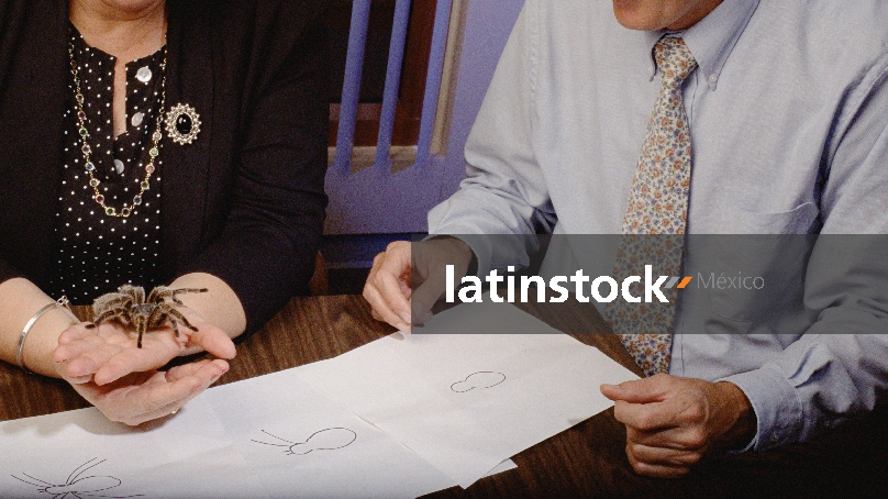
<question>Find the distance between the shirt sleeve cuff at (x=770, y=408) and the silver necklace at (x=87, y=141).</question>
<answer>Roughly 0.73 metres</answer>
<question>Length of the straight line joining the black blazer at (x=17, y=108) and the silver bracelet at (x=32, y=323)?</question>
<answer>Roughly 0.29 metres</answer>
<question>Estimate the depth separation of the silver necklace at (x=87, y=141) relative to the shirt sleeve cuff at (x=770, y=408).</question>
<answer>Roughly 0.24 metres</answer>
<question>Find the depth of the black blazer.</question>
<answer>Roughly 1.49 metres</answer>
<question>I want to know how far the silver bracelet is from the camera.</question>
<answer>Roughly 1.29 metres</answer>
